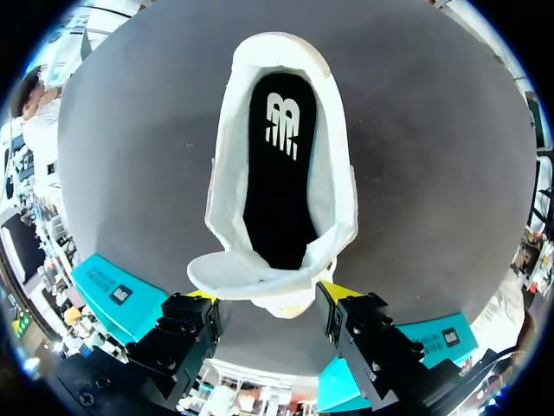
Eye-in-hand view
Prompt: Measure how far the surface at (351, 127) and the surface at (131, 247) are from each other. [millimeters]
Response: Roughly 450 mm.

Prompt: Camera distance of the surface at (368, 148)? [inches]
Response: Roughly 6.9 in.

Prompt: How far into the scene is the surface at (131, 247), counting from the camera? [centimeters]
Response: Roughly 30.3 cm.

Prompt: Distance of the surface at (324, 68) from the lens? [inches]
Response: Roughly 3.0 in.

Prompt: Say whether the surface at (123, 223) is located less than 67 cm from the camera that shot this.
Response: Yes.

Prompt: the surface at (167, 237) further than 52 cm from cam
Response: No.

